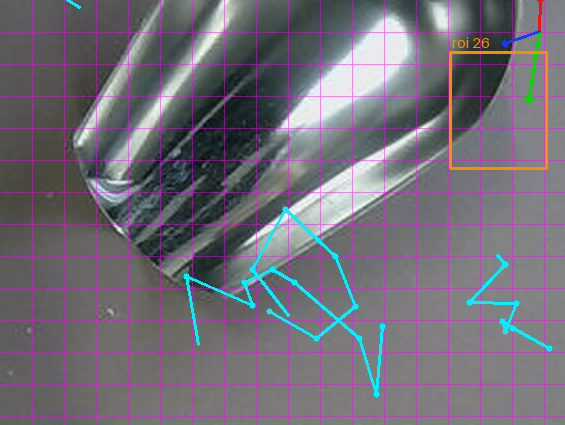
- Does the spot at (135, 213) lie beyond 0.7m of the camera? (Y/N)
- N
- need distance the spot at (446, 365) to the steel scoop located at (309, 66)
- 0.110m
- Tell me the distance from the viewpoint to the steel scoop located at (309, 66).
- 0.298m
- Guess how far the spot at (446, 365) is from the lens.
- 0.325m
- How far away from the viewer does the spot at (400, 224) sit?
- 0.326m
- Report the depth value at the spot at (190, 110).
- 0.300m
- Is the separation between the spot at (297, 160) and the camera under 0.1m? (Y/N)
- N
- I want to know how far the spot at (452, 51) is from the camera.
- 0.298m
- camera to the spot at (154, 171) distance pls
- 0.305m
